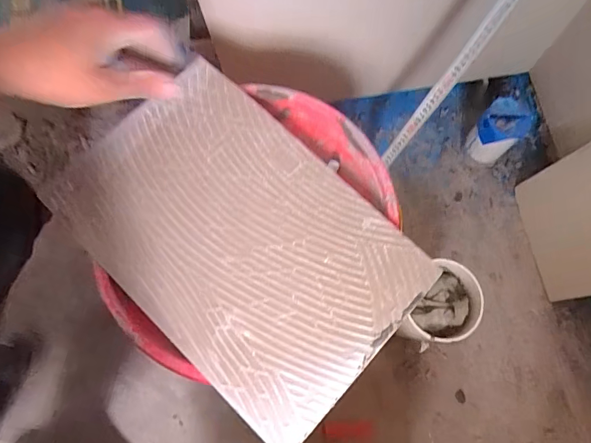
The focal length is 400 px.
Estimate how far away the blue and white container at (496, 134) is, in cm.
73.6
